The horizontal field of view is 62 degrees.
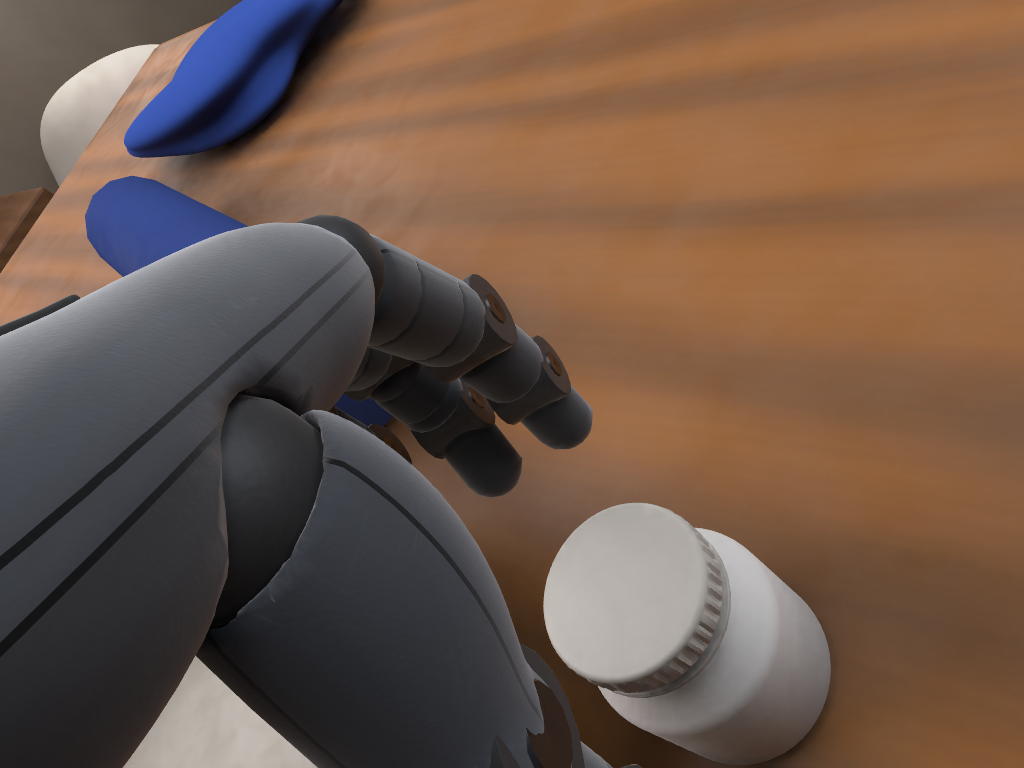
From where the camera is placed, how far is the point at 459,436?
20.7cm

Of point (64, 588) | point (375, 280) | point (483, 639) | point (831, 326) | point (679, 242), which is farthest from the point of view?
point (679, 242)

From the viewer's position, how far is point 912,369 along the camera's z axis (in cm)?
21.5

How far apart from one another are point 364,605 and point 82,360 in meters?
0.035

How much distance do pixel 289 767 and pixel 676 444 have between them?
0.513ft

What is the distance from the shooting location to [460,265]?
0.356 meters

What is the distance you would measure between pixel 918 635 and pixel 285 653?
15.2 cm

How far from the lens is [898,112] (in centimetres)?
25.9

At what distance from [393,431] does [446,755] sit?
0.780ft

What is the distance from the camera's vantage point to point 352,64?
0.536m

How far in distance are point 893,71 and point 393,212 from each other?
0.229 meters

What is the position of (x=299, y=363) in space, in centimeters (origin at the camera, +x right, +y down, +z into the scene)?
(-2.5, -0.2, 10.0)

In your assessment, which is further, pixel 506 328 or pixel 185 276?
pixel 506 328

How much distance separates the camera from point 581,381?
0.923 ft

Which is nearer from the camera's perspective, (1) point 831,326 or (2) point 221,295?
(2) point 221,295

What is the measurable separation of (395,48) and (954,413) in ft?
1.342

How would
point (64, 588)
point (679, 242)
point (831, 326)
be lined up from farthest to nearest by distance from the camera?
point (679, 242) → point (831, 326) → point (64, 588)

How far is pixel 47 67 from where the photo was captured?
3017 mm

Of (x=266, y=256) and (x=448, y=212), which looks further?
(x=448, y=212)

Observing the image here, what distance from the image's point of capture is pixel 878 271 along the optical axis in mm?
235

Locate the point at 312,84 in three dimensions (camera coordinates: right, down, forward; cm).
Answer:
(-13.2, -19.7, 56.0)

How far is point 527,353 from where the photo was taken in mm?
185

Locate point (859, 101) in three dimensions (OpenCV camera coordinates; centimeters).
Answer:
(11.1, -9.0, 27.0)
